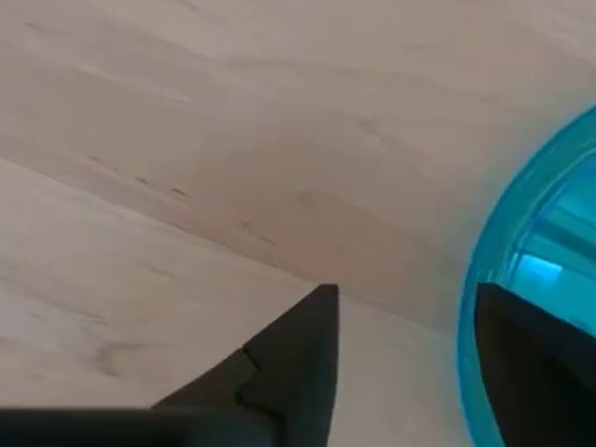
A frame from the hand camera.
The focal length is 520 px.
Taking depth into account, the spot at pixel (56, 328) and the spot at pixel (295, 148) are 8.6 cm apart.
The spot at pixel (390, 152) sits 15.3 cm from the camera.
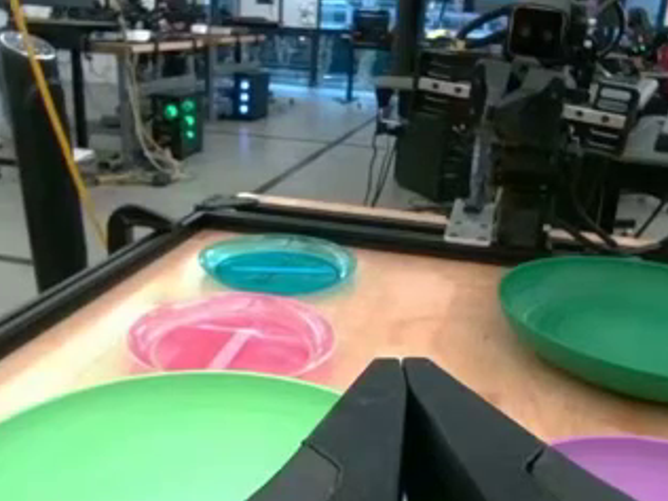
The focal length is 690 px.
Taking depth into account, the spot at pixel (559, 275) and the spot at pixel (256, 360) are 29.5 cm apart.
The spot at pixel (559, 275) sits 62.2 cm from the camera.
